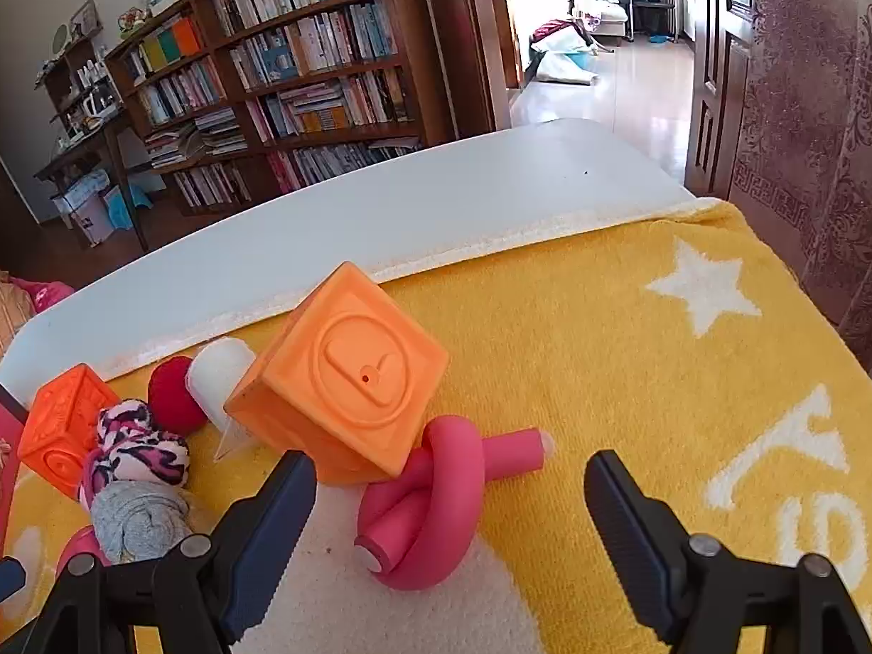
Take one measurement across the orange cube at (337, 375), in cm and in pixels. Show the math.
True size ≈ 5.6 cm
Edge pixels: (281, 331), (416, 438)
Size in pixels = sqrt((416 - 281)^2 + (438 - 331)^2) = 172 px
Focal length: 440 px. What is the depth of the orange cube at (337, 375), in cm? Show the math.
Distance from the camera = focal length * true size / size in pixels = 440 * 5.6 / 172 = 14.3 cm
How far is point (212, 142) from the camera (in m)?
1.674
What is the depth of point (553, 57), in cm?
238.5
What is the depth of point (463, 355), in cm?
19.9
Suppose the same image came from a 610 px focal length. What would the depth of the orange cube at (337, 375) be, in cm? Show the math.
Distance from the camera = focal length * true size / size in pixels = 610 * 5.6 / 172 = 19.9 cm
